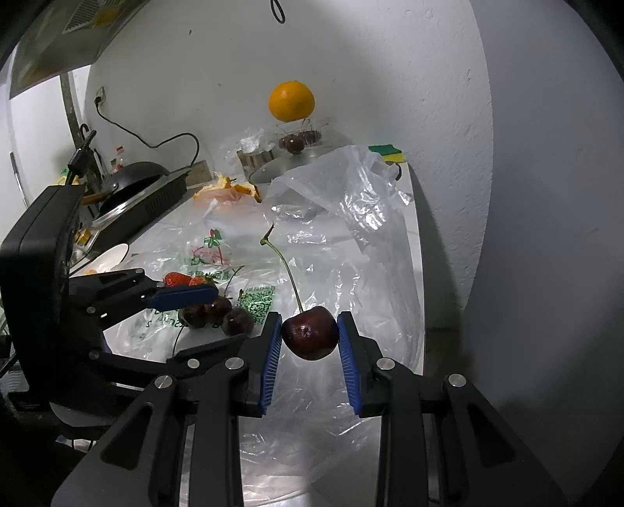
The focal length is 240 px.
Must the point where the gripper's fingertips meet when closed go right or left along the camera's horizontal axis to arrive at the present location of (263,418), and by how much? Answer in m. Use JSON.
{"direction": "left", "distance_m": 0.032}

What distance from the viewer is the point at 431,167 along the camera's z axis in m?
0.524

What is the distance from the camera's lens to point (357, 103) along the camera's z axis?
488mm

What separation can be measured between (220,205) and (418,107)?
19.58 inches

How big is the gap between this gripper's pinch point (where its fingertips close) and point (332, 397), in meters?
0.060

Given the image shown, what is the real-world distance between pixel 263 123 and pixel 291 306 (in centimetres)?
56.9

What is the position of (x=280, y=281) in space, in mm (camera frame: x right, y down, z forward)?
(-29, 26, 241)

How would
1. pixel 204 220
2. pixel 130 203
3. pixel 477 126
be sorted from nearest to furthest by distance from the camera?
pixel 204 220 → pixel 477 126 → pixel 130 203

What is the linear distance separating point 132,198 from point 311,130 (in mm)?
473

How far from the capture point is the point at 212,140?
66.5cm

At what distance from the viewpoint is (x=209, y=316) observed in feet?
0.686

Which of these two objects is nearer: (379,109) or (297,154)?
(297,154)

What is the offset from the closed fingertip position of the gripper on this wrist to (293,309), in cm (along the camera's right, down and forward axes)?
(-1.5, 1.2, 7.9)

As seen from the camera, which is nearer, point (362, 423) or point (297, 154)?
point (362, 423)

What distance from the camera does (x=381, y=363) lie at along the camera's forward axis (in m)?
0.078

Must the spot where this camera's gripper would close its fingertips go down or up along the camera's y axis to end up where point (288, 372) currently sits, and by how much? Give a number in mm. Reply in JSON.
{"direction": "down", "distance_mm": 49}

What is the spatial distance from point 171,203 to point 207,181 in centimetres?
18.5

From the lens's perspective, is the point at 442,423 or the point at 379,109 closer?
the point at 442,423

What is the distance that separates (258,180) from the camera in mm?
364

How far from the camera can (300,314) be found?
120mm

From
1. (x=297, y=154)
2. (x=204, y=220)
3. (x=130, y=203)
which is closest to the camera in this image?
(x=204, y=220)

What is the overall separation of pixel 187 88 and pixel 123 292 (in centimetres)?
75.0

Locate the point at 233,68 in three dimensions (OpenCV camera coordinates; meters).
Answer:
(-0.209, -0.521, 0.498)

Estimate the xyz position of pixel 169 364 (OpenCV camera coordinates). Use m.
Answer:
(-0.077, 0.061, 0.108)

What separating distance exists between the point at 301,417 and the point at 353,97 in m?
0.608

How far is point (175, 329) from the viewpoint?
219 millimetres

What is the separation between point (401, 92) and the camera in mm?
436
